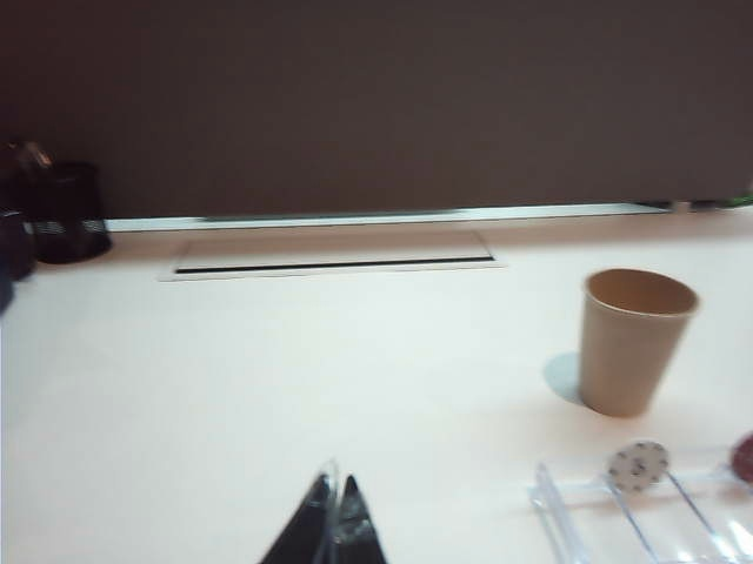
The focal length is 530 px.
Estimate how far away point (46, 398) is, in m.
0.40
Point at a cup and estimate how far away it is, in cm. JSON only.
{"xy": [631, 328], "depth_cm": 35.0}
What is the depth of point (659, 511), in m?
0.31
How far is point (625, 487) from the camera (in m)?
0.32
